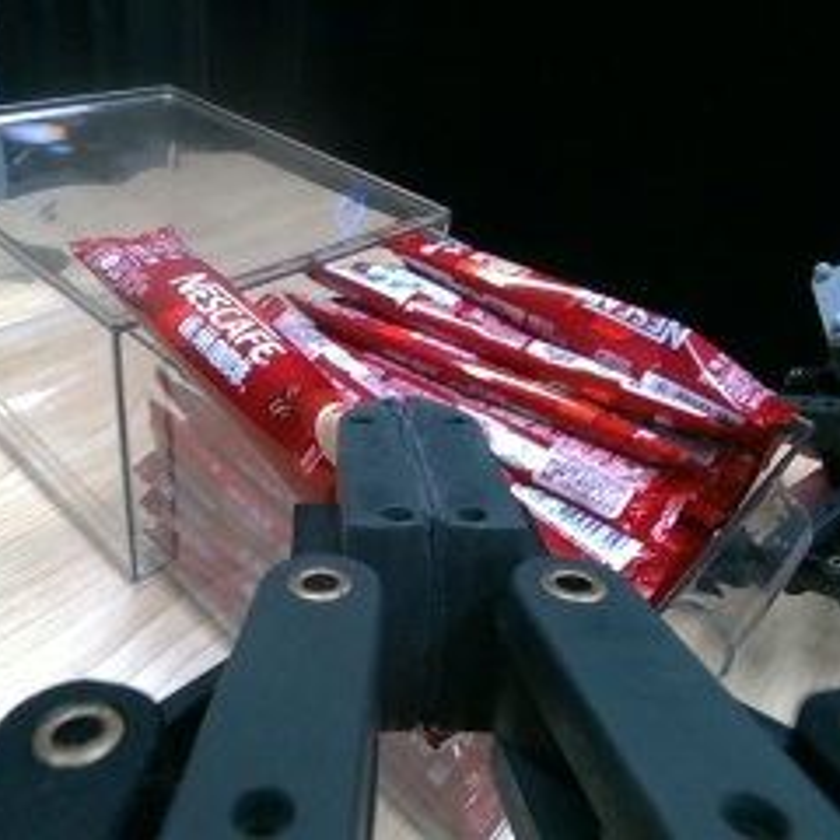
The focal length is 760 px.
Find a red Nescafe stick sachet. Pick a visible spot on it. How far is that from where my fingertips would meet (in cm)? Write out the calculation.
Where the fingertips would meet: at (390, 470), depth ≈ 11.4 cm
Red Nescafe stick sachet: at (649, 344), depth ≈ 23.6 cm
Ahead = object depth - fingertip depth = 23.6 - 11.4 = 12.2 cm
Right of the fingertips ≈ 9.1 cm
Down from the fingertips ≈ -3.1 cm
Distance = √(ahead² + right² + down²) = √(12.2² + 9.1² + (-3.1)²) = 15.5 cm
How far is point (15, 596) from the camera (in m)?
0.267
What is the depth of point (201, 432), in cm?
22.5
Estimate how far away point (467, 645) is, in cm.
8.2
